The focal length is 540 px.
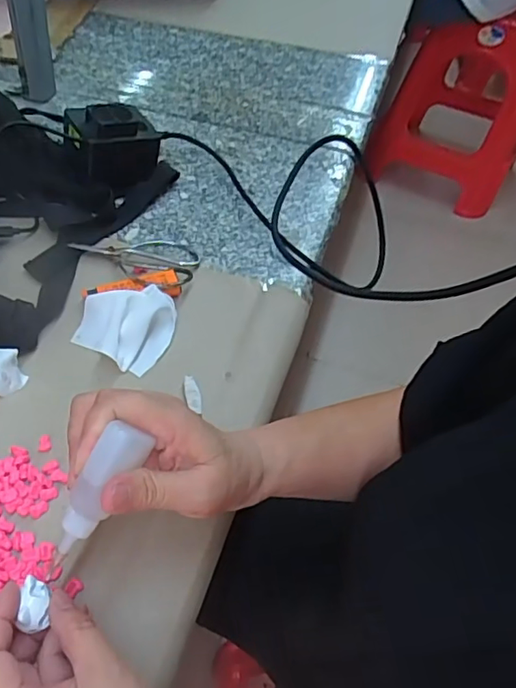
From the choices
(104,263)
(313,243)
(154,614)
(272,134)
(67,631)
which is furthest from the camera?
(272,134)

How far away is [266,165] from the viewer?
61.1 cm

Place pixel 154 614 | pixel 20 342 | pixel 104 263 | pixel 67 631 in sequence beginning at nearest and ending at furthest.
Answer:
1. pixel 67 631
2. pixel 154 614
3. pixel 20 342
4. pixel 104 263

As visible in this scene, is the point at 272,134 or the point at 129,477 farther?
the point at 272,134

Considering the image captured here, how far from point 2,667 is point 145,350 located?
244 millimetres

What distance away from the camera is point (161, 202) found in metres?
0.546

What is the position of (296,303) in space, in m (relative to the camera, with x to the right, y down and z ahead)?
(0.024, -0.030, 0.485)

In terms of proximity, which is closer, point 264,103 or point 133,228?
point 133,228

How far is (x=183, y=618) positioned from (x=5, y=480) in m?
0.143

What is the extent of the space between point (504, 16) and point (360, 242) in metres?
0.700

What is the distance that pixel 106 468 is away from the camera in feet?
0.802

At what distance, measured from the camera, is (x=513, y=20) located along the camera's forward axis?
1733 mm

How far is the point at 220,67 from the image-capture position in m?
0.767

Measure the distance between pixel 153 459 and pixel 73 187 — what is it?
0.325 m

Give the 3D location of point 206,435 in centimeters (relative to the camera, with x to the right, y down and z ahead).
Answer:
(-3.0, 5.0, 27.9)

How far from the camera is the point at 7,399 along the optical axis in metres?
0.368

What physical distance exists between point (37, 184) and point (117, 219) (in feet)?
0.270

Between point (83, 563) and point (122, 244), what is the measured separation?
11.87 inches

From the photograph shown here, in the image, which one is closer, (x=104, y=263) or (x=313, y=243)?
(x=104, y=263)

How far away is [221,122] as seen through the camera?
66.9 cm

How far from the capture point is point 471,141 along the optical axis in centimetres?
229.9

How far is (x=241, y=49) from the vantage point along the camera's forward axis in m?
0.803

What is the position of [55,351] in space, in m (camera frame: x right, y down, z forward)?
(-0.164, 0.007, 0.406)
